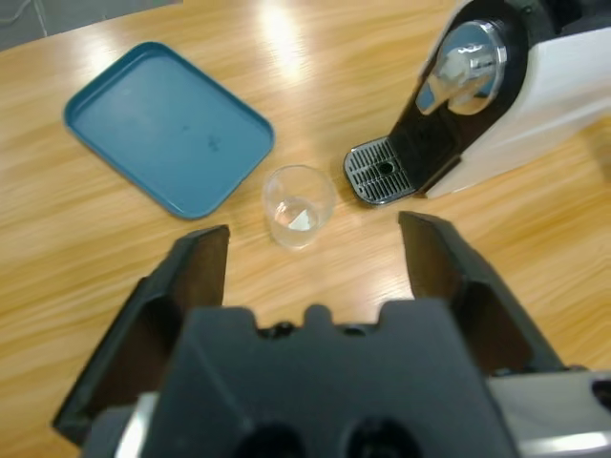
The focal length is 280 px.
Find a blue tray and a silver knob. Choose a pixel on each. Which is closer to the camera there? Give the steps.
Blue tray: pixel (154, 116), depth ~ 36.8 cm
Silver knob: pixel (465, 78), depth ~ 21.2 cm
Comparison: 21.2 < 36.8
Closer: silver knob
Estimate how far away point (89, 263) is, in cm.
32.0
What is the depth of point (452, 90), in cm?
22.2
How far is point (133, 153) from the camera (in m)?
0.35
